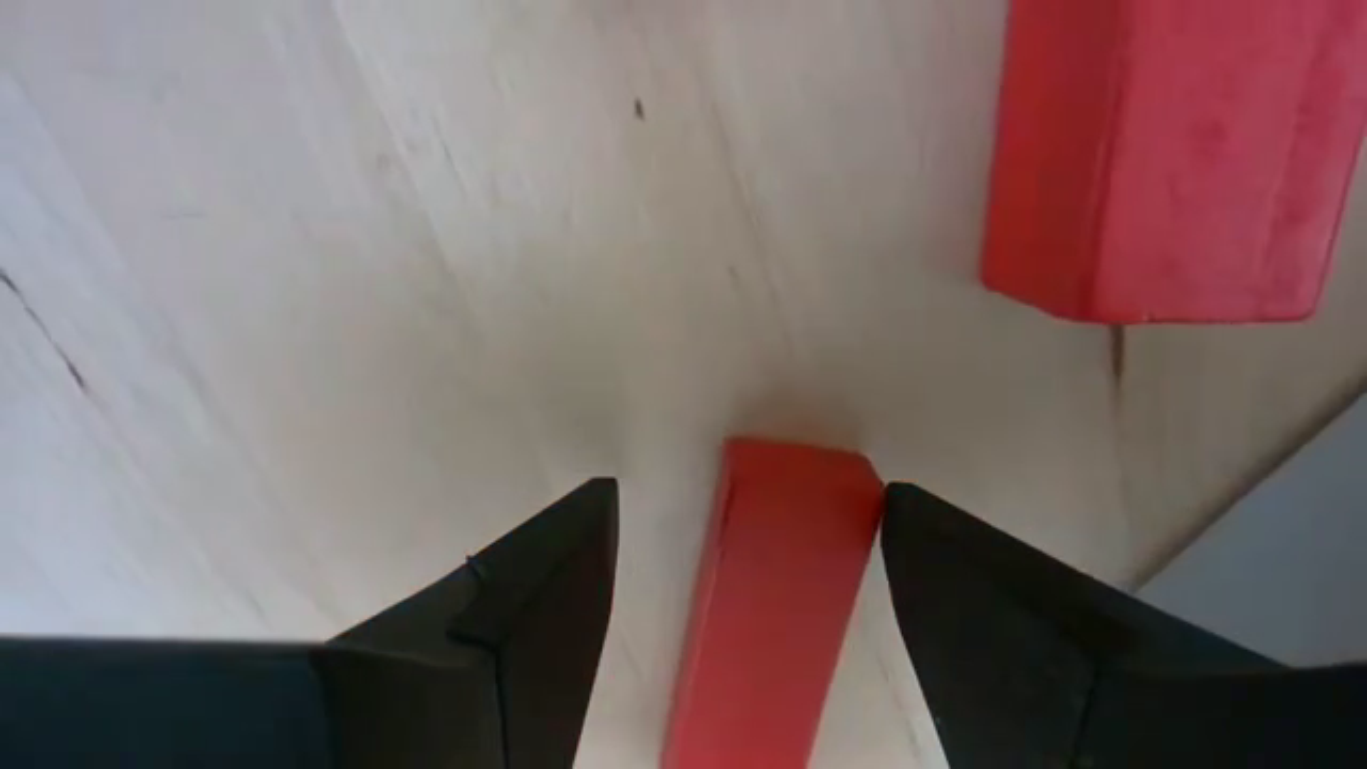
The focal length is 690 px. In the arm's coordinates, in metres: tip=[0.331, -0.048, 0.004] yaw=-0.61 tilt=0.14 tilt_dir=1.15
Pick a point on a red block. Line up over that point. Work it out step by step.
Red block: pixel (774, 599)
Going straight down, the gripper lands at: (753, 511)
Error right in the image ~ 0.004 m
Error up in the image ~ -0.016 m
Image right, in the arm's axes = (cos(yaw), sin(yaw)) = (cos(-0.61), sin(-0.61)) = (0.820, -0.573)
Image up, in the arm's axes = (-sin(yaw), cos(yaw)) = (0.573, 0.820)
Move = error right * image right + error up * image up = 0.004 * (0.820, -0.573) + (-0.016) * (0.573, 0.820) = (-0.006, -0.015) m
Goal = tip + move = (0.331, -0.048) + (-0.006, -0.015) = (0.325, -0.063) m
Length of the move = sqrt((-0.006)**2 + (-0.015)**2) = 0.016 m
Lined up to begin with (within 0.02 m)? 0.016 < 0.02, so yes
